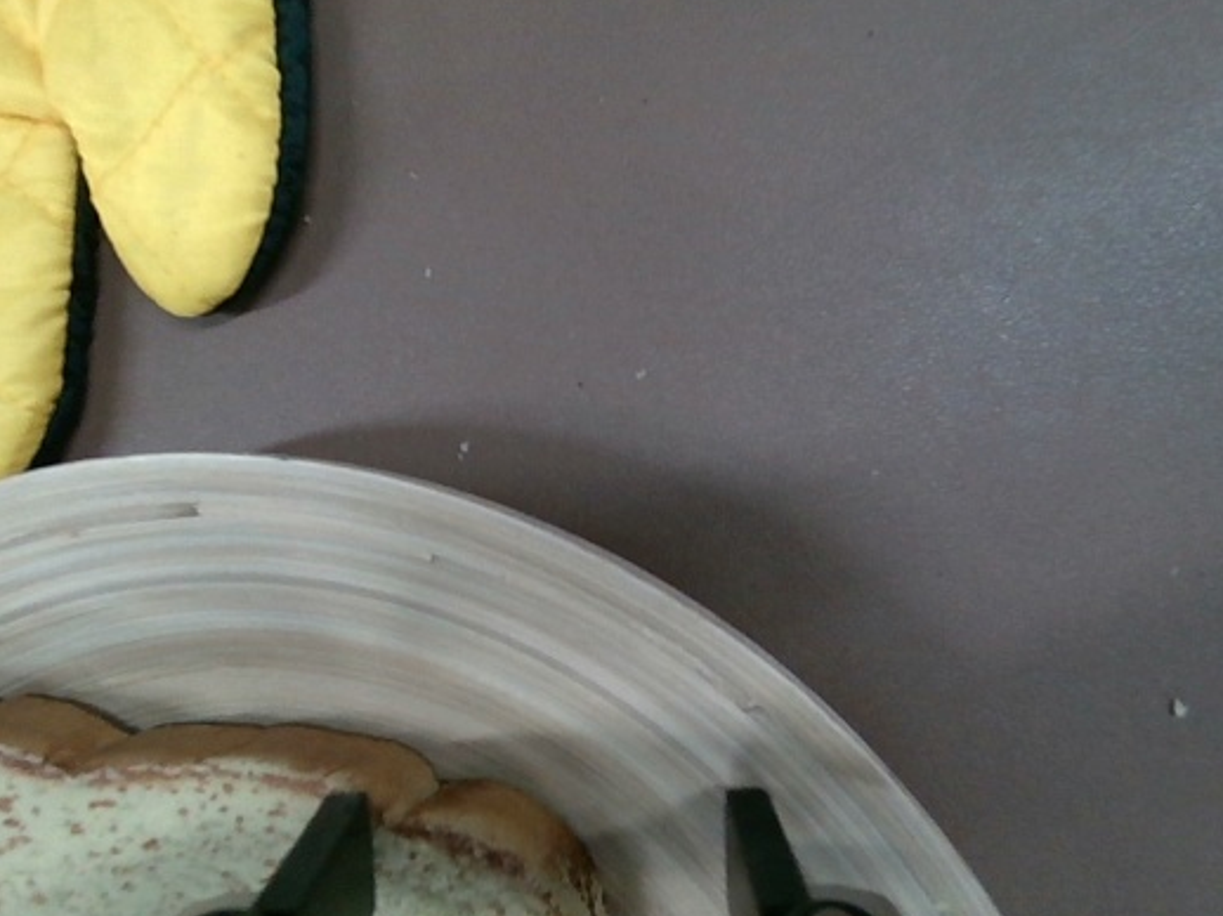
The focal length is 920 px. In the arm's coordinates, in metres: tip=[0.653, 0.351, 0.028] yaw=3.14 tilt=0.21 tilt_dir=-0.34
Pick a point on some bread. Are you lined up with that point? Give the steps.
Bread: at (15, 820)
Spot straight below the gripper: (545, 832)
Gap right in the image ~ -0.093 m
Gap up in the image ~ 0.004 m
Image right, in the arm's axes = (cos(yaw), sin(yaw)) = (cos(3.14), sin(3.14)) = (-1.000, 0.002)
Image up, in the arm's axes = (-sin(yaw), cos(yaw)) = (-0.002, -1.000)
Move = gap right * image right + gap up * image up = -0.093 * (-1.000, 0.002) + 0.004 * (-0.002, -1.000) = (0.093, -0.004) m
Target = tip + move = (0.653, 0.351) + (0.093, -0.004) = (0.746, 0.347) m
Distance to move = sqrt(0.093**2 + (-0.004)**2) = 0.093 m
Lined up (within 0.02 m)? 0.093 >= 0.02, so no
